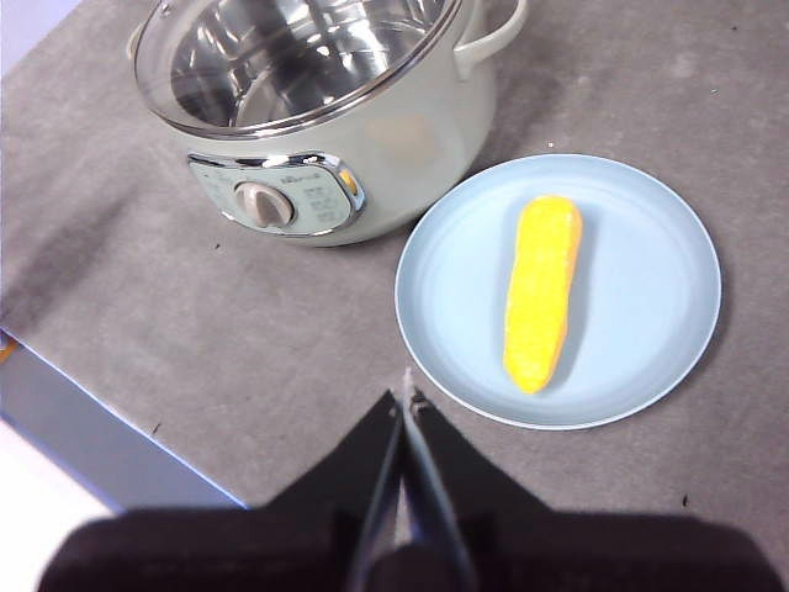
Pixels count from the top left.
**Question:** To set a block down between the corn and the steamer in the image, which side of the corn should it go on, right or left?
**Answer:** left

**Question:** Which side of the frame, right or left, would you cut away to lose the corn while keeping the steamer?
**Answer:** right

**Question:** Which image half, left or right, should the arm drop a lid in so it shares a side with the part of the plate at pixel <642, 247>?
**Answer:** right

